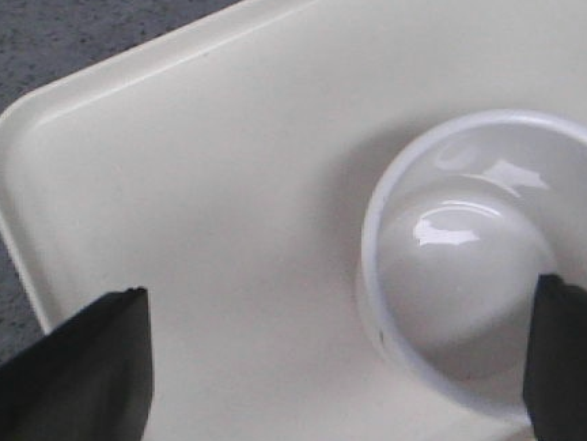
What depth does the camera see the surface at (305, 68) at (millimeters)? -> 296 millimeters
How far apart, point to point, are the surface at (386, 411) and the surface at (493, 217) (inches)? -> 3.6 inches
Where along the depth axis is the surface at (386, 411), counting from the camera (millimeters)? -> 268 millimeters
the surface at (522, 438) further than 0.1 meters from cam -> Yes
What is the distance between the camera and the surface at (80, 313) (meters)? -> 0.100 meters
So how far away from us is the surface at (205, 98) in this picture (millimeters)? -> 294 millimeters
